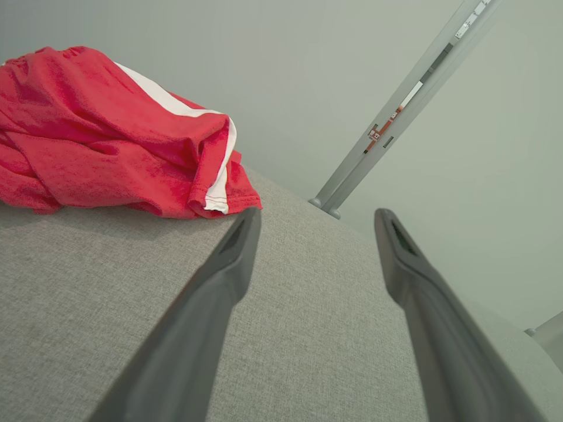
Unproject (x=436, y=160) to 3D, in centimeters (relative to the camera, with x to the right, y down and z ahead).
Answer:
(40.3, -13.1, 70.8)

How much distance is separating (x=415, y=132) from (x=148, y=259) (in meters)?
0.663

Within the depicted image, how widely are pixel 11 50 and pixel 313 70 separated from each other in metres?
0.713

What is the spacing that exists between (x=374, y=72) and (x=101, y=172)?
60.3 centimetres

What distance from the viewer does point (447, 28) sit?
562mm

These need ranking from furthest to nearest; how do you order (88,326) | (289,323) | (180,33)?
(180,33) → (289,323) → (88,326)

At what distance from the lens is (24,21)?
0.646 meters

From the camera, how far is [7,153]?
0.667ft

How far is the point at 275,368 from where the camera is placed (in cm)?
23.0

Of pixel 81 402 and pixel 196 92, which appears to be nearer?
pixel 81 402

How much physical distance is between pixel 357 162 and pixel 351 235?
32.6 centimetres

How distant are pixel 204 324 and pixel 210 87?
706 millimetres

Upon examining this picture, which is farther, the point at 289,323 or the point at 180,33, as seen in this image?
the point at 180,33

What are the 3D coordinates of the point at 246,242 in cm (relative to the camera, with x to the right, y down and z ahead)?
(-1.1, 1.0, 8.9)

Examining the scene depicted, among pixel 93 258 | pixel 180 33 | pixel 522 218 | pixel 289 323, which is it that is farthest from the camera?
pixel 522 218

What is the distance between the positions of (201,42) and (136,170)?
20.89 inches

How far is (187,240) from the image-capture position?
0.913 ft

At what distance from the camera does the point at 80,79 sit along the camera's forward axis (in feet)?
0.752

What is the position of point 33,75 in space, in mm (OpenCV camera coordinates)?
(-183, -100, 215)

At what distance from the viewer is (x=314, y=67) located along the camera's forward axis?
2.075 ft

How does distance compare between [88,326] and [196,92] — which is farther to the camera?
[196,92]

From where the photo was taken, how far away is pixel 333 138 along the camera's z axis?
71.1 cm

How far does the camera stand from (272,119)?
703 millimetres
